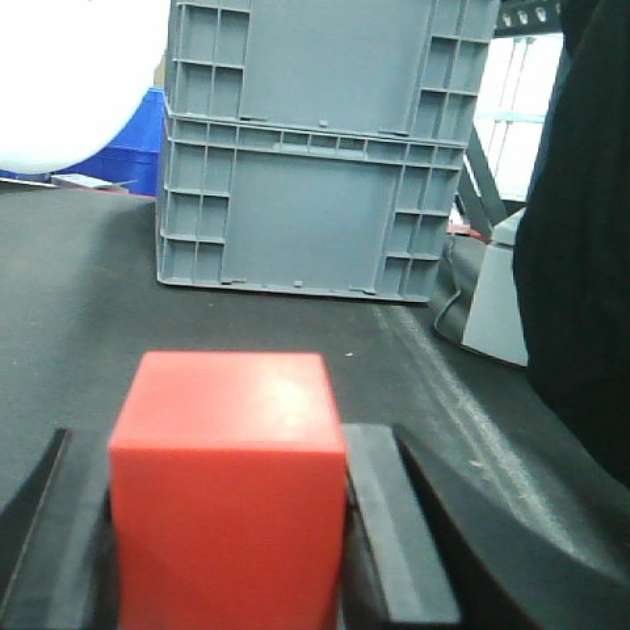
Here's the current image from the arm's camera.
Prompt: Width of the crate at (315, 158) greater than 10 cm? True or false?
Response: true

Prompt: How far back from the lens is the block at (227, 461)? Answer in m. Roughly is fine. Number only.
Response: 0.09

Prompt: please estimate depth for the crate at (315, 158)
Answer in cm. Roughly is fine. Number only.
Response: 86

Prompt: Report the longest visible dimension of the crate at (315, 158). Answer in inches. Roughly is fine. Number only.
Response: 15

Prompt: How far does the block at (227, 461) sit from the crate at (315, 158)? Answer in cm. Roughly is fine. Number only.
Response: 81

